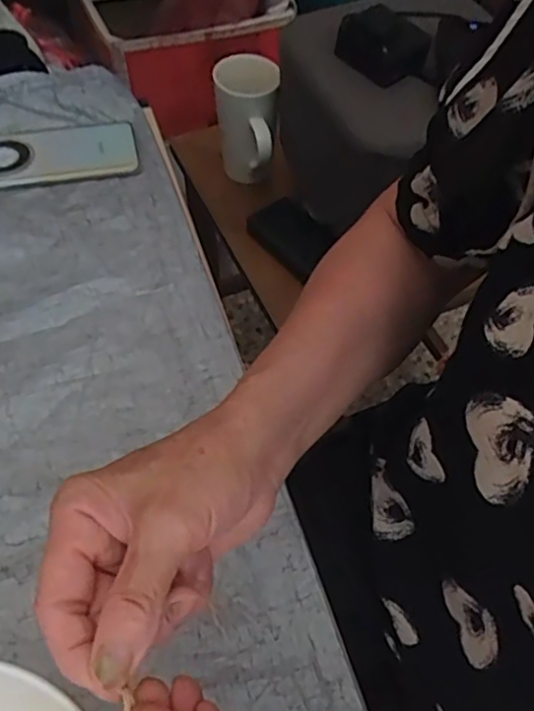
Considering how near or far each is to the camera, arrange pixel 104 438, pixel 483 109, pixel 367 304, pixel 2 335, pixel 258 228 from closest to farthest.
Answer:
1. pixel 483 109
2. pixel 367 304
3. pixel 104 438
4. pixel 2 335
5. pixel 258 228

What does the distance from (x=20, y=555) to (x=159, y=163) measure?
1.333 ft

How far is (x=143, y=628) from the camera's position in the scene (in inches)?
9.64

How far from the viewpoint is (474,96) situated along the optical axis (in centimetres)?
34.0

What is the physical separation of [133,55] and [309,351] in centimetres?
105.7

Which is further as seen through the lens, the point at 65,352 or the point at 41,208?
the point at 41,208

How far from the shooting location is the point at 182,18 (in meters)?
1.432

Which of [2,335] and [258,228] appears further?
[258,228]

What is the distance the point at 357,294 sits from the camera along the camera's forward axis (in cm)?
37.5

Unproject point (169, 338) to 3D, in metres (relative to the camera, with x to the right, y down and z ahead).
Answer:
(-0.079, -0.013, 0.534)

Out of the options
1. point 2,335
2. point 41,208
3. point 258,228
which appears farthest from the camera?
point 258,228

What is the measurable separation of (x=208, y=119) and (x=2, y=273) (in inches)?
38.93

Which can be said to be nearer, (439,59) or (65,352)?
(65,352)

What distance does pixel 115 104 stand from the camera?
70.4 centimetres

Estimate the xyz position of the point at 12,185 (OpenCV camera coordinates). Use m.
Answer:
(-0.240, -0.159, 0.630)

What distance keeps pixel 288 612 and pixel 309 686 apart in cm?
4.7

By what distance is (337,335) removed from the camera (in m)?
0.354

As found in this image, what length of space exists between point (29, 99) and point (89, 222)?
19.3 centimetres

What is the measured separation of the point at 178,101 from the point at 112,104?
2.316ft

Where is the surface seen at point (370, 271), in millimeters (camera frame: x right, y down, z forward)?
(63, -50, 386)

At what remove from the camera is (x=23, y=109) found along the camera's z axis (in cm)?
69.4

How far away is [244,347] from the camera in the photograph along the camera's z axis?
51.35 inches

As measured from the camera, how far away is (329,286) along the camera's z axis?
1.259ft
